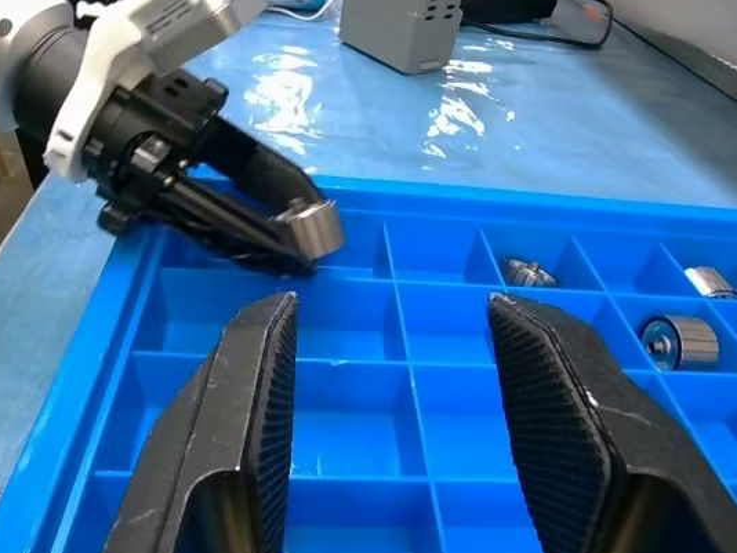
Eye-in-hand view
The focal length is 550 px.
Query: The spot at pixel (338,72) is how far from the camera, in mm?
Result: approx. 561 millimeters
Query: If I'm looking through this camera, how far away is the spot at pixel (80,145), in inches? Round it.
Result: approx. 7 inches
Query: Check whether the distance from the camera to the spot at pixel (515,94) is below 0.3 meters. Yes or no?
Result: no
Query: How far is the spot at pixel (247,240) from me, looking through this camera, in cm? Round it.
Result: approx. 22 centimeters
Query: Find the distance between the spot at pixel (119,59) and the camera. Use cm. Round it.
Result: approx. 19 centimeters
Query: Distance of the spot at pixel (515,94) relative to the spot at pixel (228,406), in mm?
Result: approx. 581 millimeters
